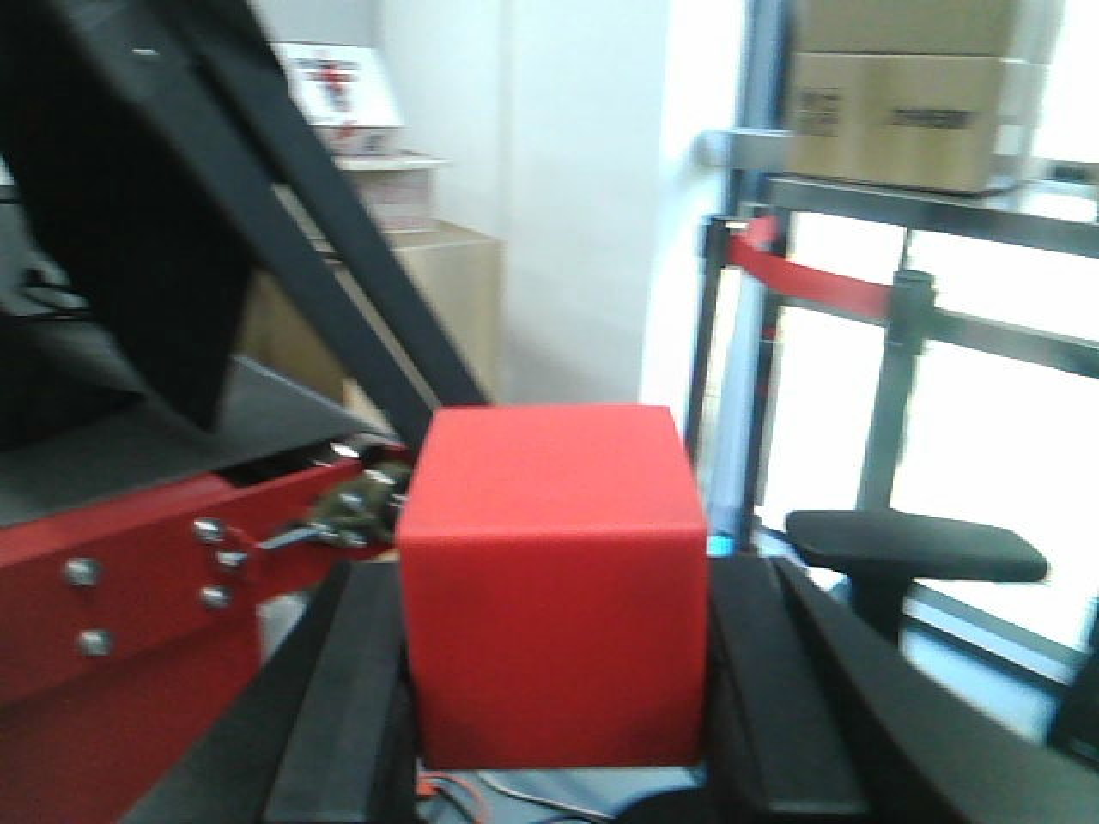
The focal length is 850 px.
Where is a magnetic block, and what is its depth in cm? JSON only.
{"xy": [553, 586], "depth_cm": 9.1}
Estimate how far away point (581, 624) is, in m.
0.093
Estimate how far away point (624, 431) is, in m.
0.107
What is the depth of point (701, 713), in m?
0.097
